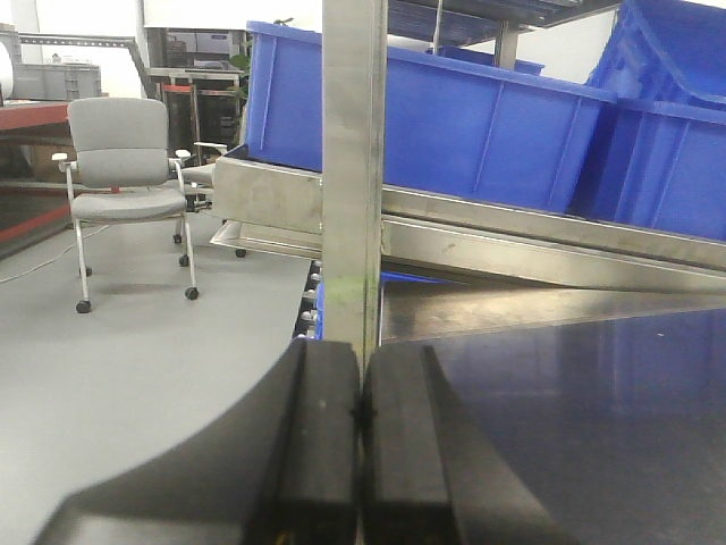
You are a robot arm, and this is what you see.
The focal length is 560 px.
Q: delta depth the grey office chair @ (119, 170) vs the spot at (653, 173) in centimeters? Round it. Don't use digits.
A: One hundred eighty-five centimetres.
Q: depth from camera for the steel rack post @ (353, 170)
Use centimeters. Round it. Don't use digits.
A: Fifty-six centimetres.
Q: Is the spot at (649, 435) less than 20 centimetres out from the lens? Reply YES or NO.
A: NO.
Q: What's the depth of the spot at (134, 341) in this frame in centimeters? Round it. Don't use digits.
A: Two hundred twelve centimetres.
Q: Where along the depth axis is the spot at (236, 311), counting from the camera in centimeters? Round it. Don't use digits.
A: Two hundred thirty-eight centimetres.
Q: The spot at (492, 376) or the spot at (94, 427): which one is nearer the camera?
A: The spot at (492, 376).
